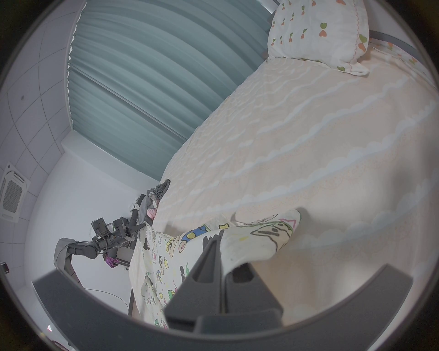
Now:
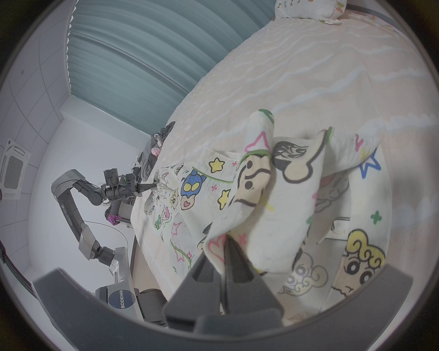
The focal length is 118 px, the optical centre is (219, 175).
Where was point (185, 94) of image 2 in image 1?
[182, 141]
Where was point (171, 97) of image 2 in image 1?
[168, 143]
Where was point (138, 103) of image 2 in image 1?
[136, 147]
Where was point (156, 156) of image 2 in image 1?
[151, 219]
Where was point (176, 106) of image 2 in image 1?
[174, 151]
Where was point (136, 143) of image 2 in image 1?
[135, 184]
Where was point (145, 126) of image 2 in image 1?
[144, 168]
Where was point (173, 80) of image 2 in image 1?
[169, 127]
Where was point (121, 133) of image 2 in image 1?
[121, 174]
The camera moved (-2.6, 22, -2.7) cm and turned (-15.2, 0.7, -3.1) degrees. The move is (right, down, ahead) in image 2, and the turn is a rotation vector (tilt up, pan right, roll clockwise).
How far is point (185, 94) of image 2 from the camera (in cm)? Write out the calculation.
In image 1: (182, 141)
Lens distortion: too large to triangulate
Depth by eye ≈ 143.1 cm
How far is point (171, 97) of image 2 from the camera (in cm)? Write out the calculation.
In image 1: (168, 143)
Lens distortion: too large to triangulate
Depth by eye ≈ 148.8 cm
